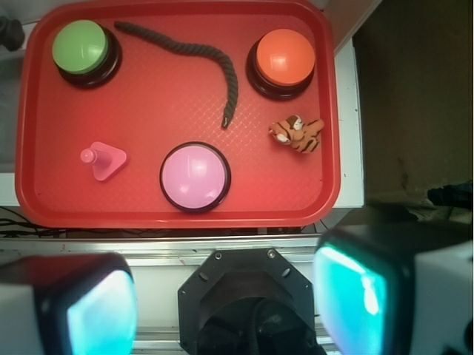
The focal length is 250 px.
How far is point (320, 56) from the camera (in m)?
0.32
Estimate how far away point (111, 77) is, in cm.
30.9
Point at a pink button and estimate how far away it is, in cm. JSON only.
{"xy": [195, 176], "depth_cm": 26.7}
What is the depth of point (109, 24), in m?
0.32
